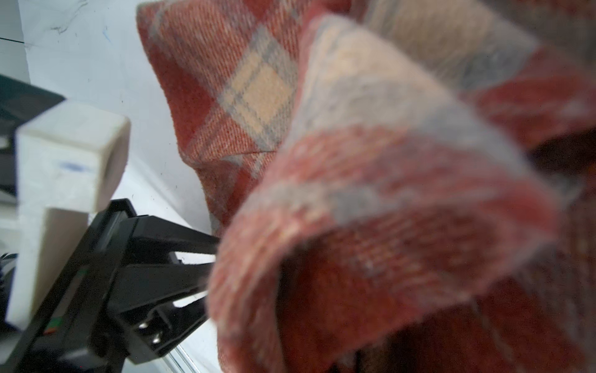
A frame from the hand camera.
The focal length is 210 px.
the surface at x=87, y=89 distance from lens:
24 cm
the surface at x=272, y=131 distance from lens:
11 cm
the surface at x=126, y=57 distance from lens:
19 cm
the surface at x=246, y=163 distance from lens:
13 cm
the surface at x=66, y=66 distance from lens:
26 cm
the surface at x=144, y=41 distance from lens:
11 cm
